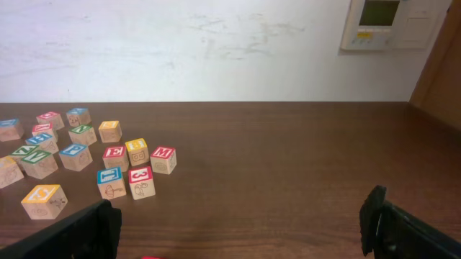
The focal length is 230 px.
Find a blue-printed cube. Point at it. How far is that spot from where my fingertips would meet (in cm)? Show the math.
Where the fingertips would meet: pixel (227, 214), depth ≈ 9.5 cm
Blue-printed cube: pixel (74, 155), depth ≈ 36.2 cm
Ahead = object depth - fingertip depth = 36.2 - 9.5 = 26.7 cm
Right of the fingertips ≈ -24.0 cm
Down from the fingertips ≈ 0.6 cm
Straight-line distance = √(ahead² + right² + down²) = √(26.7² + (-24.0)² + 0.6²) = 35.9 cm
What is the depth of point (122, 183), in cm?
31.9
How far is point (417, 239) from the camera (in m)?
0.07
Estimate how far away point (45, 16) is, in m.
0.51
